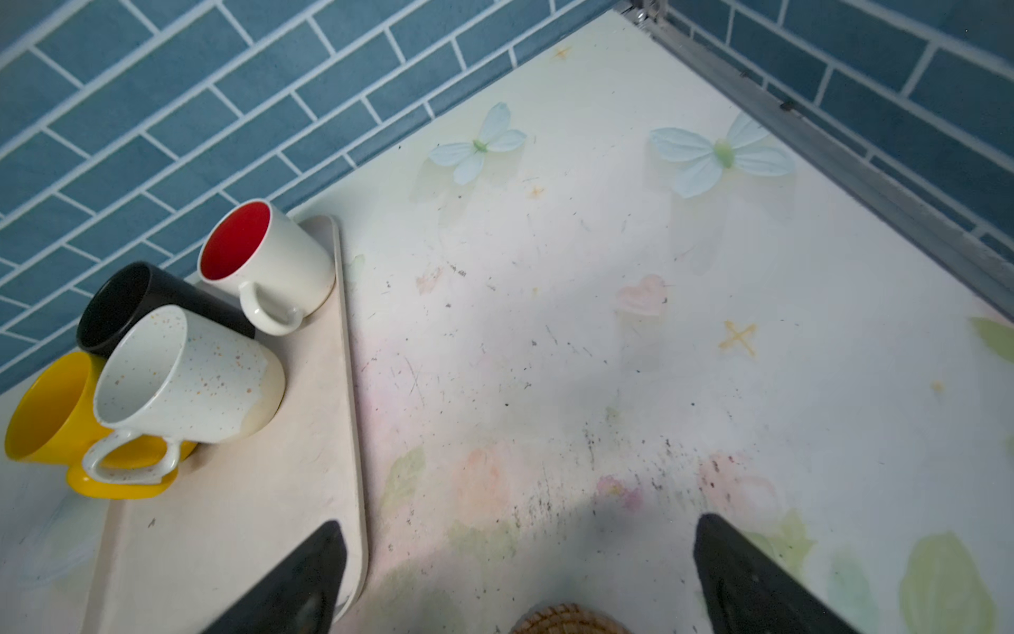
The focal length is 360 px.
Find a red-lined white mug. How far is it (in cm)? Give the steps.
Position in the image: (262, 258)
Endpoints: (239, 298), (300, 228)
Span in the image = √((300 − 239)² + (298 − 228)²) = 93 px
Real span ≈ 7.9 cm
Distance from the camera = focal length × real span / span in the image = 360 × 7.9 / 93 = 30.6 cm
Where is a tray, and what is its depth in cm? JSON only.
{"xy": [191, 544], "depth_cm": 30.3}
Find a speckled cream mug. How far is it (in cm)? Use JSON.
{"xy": [191, 381], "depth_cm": 25.9}
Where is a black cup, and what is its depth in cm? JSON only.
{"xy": [111, 315], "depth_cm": 32.7}
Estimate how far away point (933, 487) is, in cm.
18.2
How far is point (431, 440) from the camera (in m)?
0.276
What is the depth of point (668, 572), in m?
0.200
